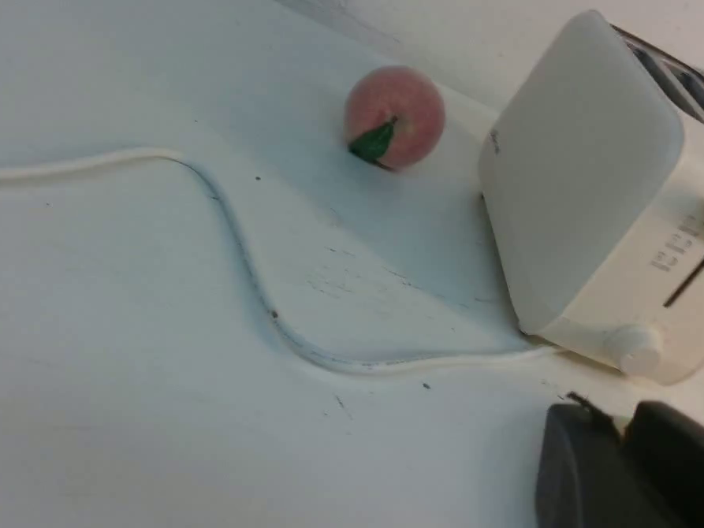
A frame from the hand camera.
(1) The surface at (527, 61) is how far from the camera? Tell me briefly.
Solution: The scene depth at the surface at (527, 61) is 763 mm.
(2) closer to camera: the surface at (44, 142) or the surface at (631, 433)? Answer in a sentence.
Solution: Of the surface at (44, 142) and the surface at (631, 433), the camera is closer to the surface at (631, 433).
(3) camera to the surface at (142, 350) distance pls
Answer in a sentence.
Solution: The z-distance from the camera to the surface at (142, 350) is 323 mm.
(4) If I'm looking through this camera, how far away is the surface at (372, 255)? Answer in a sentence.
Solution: Along the camera's viewing axis, the surface at (372, 255) is 469 mm out.
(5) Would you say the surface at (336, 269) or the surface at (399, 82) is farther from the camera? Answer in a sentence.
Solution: Comparing the surface at (399, 82) and the surface at (336, 269), the more distant object is the surface at (399, 82).
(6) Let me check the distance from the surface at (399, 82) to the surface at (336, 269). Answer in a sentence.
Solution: Taking depth into account, the surface at (399, 82) and the surface at (336, 269) are 177 mm apart.
